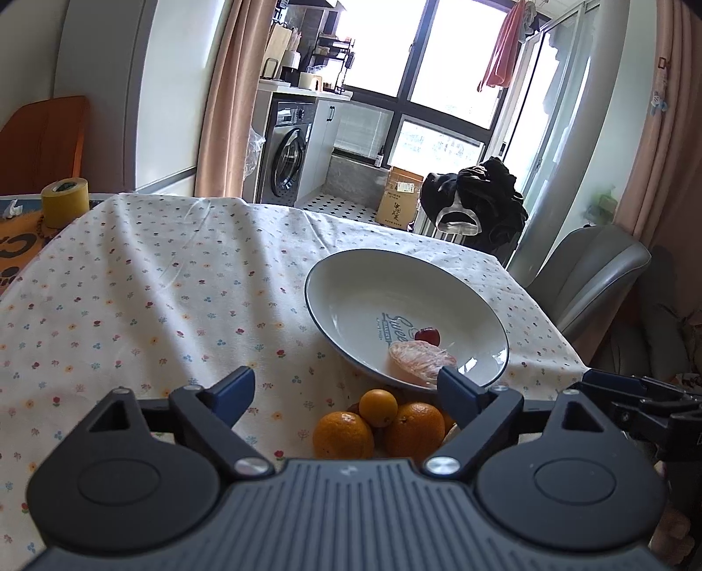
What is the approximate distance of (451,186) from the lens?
1.19 m

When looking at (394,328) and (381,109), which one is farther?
(381,109)

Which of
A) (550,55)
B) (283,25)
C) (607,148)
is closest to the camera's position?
(607,148)

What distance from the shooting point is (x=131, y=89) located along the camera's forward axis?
0.62 meters

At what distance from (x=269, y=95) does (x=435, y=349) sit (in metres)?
1.51

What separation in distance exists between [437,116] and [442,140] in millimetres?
228

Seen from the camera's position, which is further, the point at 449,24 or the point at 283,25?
the point at 449,24

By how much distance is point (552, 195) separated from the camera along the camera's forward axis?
1.10 meters

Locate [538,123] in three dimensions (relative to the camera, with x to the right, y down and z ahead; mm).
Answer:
(1148, -1017, 1521)

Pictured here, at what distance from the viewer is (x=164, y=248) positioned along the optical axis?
0.34 m

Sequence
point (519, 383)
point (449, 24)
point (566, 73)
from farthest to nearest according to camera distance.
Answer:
point (449, 24)
point (566, 73)
point (519, 383)

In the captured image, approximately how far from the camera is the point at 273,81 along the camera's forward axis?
1328 mm

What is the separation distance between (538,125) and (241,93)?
5.365ft

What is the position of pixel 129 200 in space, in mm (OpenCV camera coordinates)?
(-343, -145, 415)

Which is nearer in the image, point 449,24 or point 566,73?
point 566,73

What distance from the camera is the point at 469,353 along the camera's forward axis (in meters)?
0.31

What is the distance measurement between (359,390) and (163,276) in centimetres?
22.4

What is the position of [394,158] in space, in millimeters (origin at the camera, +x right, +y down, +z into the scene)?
(414, -1182, 2690)

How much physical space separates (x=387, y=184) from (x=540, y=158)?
1.29 m

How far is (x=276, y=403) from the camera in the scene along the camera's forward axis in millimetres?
224

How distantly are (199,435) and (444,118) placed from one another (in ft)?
9.39

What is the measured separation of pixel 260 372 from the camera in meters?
0.24

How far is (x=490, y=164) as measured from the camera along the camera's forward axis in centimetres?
115.8
